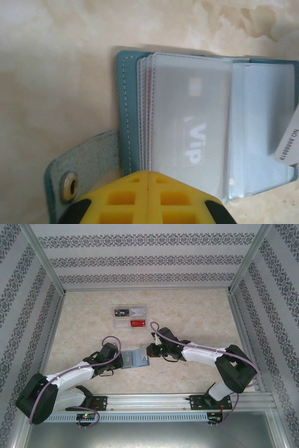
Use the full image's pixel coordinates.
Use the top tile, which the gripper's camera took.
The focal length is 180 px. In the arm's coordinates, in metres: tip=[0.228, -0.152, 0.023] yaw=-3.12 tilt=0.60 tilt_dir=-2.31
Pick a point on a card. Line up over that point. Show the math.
Card: pixel (289, 146)
Going straight down, the gripper lands at: (137, 172)
Gap right in the picture: about 0.110 m
Gap up in the picture: about 0.010 m
Picture right, in the arm's axes = (cos(yaw), sin(yaw)) = (cos(-3.12), sin(-3.12)) = (-1.000, -0.022)
Picture up, in the arm's axes = (-sin(yaw), cos(yaw)) = (0.022, -1.000)
Move = gap right * picture right + gap up * picture up = 0.110 * (-1.000, -0.022) + 0.010 * (0.022, -1.000) = (-0.110, -0.012) m
New position = tip + move = (0.228, -0.152) + (-0.110, -0.012) = (0.118, -0.164) m
Distance to move = sqrt((-0.110)^2 + (-0.012)^2) = 0.111 m
Lined up before the move (within 0.02 m)? 0.111 >= 0.02, so no
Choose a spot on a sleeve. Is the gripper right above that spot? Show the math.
Sleeve: pixel (261, 117)
Going straight down, the gripper lands at: (137, 172)
Gap right in the picture: about 0.094 m
Gap up in the picture: about 0.030 m
Picture right, in the arm's axes = (cos(yaw), sin(yaw)) = (cos(-3.12), sin(-3.12)) = (-1.000, -0.022)
Picture up, in the arm's axes = (-sin(yaw), cos(yaw)) = (0.022, -1.000)
Move = gap right * picture right + gap up * picture up = 0.094 * (-1.000, -0.022) + 0.030 * (0.022, -1.000) = (-0.093, -0.032) m
New position = tip + move = (0.228, -0.152) + (-0.093, -0.032) = (0.135, -0.184) m
Distance to move = sqrt((-0.093)^2 + (-0.032)^2) = 0.098 m
Lined up (within 0.02 m)? 0.098 >= 0.02, so no
